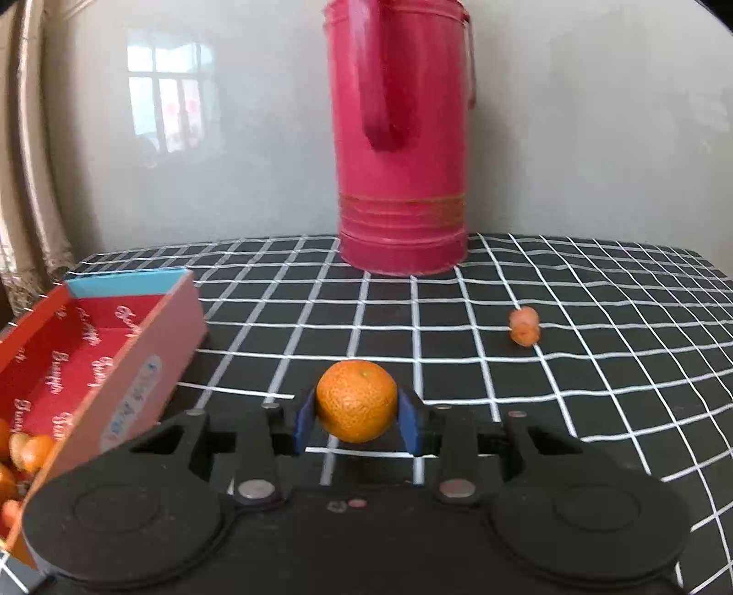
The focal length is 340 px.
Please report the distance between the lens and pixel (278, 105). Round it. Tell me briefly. Pixel (278, 105) sits 39 centimeters from the camera.
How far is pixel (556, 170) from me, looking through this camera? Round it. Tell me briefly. Pixel (556, 170) is at a depth of 39 centimeters.
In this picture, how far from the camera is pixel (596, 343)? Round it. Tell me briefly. In this image, the depth of pixel (596, 343) is roughly 23 centimeters.
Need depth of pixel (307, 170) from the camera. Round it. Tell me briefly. The depth of pixel (307, 170) is 43 centimeters.
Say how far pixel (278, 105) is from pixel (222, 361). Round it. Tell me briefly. Going straight from pixel (278, 105) to pixel (222, 361) covers 35 centimeters.
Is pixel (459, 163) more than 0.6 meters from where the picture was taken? No
